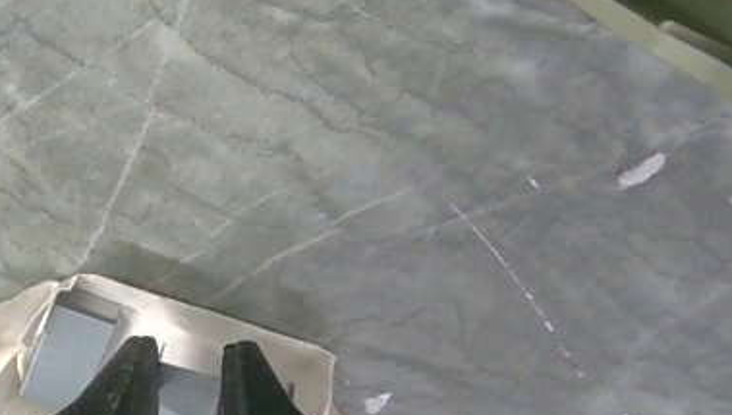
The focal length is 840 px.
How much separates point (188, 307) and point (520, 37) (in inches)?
2.99

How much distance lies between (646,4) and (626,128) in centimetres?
5.3

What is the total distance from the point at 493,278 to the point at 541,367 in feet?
0.080

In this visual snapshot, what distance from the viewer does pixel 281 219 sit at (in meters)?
0.151

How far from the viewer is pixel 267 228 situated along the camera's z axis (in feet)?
0.498

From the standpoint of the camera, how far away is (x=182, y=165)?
0.144m

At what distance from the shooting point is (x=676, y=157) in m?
0.153

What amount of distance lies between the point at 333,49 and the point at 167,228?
0.044 m

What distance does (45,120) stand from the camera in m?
0.138

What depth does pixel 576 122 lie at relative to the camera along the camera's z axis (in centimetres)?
14.8

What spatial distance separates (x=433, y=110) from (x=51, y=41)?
6.4 centimetres

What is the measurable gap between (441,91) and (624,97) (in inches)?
1.18

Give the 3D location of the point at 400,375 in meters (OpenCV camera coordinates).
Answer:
(0.006, 0.034, 0.170)

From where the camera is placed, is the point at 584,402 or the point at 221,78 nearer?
the point at 221,78

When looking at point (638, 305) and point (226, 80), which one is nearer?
point (226, 80)

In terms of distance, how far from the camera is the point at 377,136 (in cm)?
14.5

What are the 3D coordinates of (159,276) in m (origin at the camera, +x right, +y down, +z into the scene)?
(-0.039, 0.013, 0.154)

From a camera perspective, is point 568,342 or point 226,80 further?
point 568,342

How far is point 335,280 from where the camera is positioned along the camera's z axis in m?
0.158

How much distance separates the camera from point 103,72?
0.135m

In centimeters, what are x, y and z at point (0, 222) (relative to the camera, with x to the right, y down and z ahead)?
(-6.7, 0.3, 14.6)
